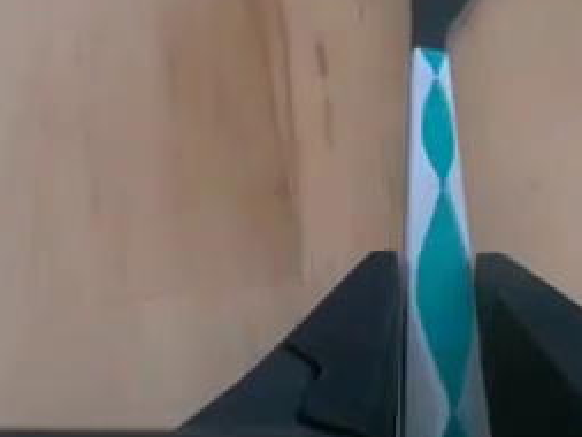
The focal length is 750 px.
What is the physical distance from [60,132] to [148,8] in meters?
0.029

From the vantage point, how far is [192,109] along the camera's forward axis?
0.384 feet

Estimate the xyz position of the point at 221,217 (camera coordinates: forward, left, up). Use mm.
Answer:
(107, 9, 0)

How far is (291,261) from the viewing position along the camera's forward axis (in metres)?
0.103

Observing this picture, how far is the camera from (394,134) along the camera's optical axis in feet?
0.375

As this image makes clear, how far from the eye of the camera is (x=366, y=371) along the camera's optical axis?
71 mm

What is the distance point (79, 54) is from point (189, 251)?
0.043m

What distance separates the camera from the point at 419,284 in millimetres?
96

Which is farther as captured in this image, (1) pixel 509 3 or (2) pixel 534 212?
(1) pixel 509 3

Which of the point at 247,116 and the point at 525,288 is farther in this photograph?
the point at 247,116

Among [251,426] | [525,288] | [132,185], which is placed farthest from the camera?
[132,185]

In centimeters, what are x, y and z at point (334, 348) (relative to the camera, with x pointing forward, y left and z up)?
(7.5, -0.5, -1.3)

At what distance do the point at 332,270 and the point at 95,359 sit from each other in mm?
32

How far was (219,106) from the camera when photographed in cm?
11.7

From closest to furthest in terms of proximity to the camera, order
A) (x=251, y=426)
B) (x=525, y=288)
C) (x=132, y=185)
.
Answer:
1. (x=251, y=426)
2. (x=525, y=288)
3. (x=132, y=185)

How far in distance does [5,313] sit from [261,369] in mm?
44

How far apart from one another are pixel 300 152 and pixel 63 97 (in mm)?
38

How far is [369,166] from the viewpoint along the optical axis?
0.111 m

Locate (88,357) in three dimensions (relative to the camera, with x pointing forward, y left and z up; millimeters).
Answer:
(98, 25, -17)

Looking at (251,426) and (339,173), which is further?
(339,173)

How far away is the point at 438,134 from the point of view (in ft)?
0.364

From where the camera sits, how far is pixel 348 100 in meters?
0.118
